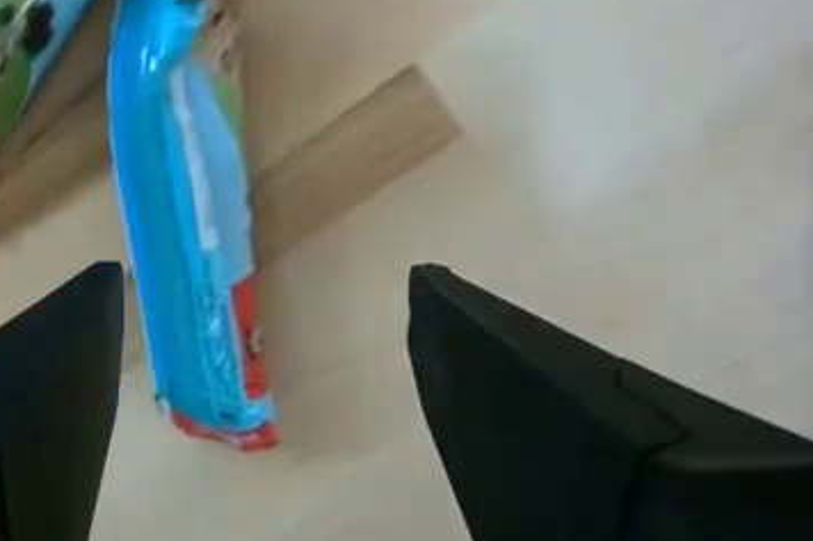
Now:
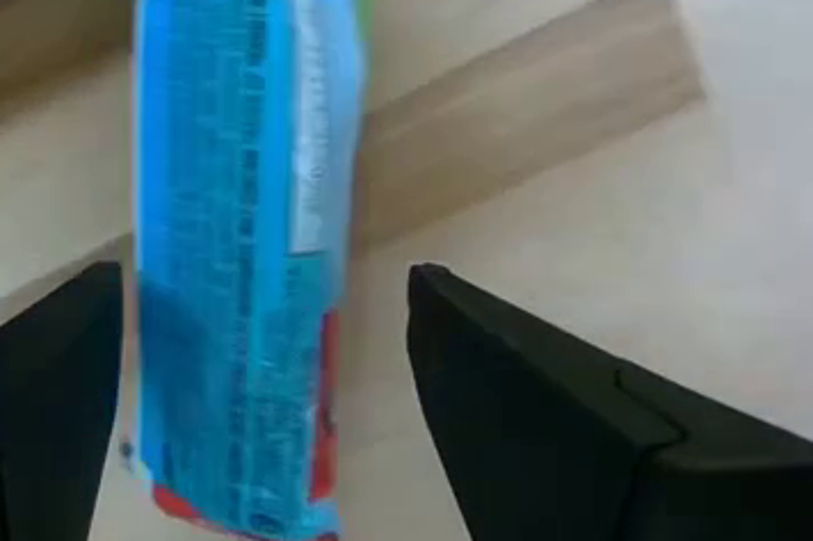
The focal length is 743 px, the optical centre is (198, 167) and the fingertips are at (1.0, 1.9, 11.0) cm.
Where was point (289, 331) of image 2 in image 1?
[211, 295]
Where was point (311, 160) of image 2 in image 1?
[203, 200]
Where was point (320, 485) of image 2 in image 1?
[254, 388]
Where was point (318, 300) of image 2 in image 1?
[224, 276]
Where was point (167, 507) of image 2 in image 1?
[175, 418]
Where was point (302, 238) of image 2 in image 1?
[207, 241]
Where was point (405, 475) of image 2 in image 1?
[334, 397]
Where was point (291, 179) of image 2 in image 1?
[193, 211]
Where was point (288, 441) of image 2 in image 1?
[227, 361]
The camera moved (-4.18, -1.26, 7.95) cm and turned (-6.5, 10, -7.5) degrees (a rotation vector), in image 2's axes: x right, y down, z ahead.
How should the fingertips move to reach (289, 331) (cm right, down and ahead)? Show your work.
Match in image 1: (211, 295)
Lens distortion: small
Corrected for the turn = (211, 295) rotated by (6.5, -10, 7.5) degrees = (70, 203)
Shift in x = 70 - 289 = -219 px
Pixels from centre = 70 - 198 = -128 px
Depth = (focal length · move right - pixels from centre · move ahead) / shift = (743 · (-4.18) - (-128) · 7.95) / (-219) = (-3105.74 - (-1017.6)) / (-219) = -2088.14 / (-219) = 9.5 cm
Right of the camera = (x - centre x) · depth / focal length = (289 - 198) · 9.5 / 743 = 1.2 cm
Down from the camera = (y - centre y) · depth / focal length = (331 - 167) · 9.5 / 743 = 2.1 cm
Offset = (right, down, depth) - fingertips = (1.2, 2.1, 9.5) - (1.0, 1.9, 11.0) = (0.2, 0.2, -1.5) cm
Is that point where the fingertips would close? yes
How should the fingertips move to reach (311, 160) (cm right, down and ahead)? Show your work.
Match in image 1: (203, 200)
Lens distortion: small
Corrected for the turn = (203, 200) rotated by (6.5, -10, 7.5) degrees = (73, 107)
Shift in x = 73 - 311 = -238 px
Pixels from centre = 73 - 198 = -125 px
Depth = (focal length · move right - pixels from centre · move ahead) / shift = (743 · (-4.18) - (-125) · 7.95) / (-238) = (-3105.74 - (-993.75)) / (-238) = -2111.99 / (-238) = 8.9 cm
Right of the camera = (x - centre x) · depth / focal length = (311 - 198) · 8.9 / 743 = 1.4 cm
Down from the camera = (y - centre y) · depth / focal length = (160 - 167) · 8.9 / 743 = -0.1 cm
Offset = (right, down, depth) - fingertips = (1.4, -0.1, 8.9) - (1.0, 1.9, 11.0) = (0.4, -2.0, -2.1) cm
Is that point where the fingertips would close? no
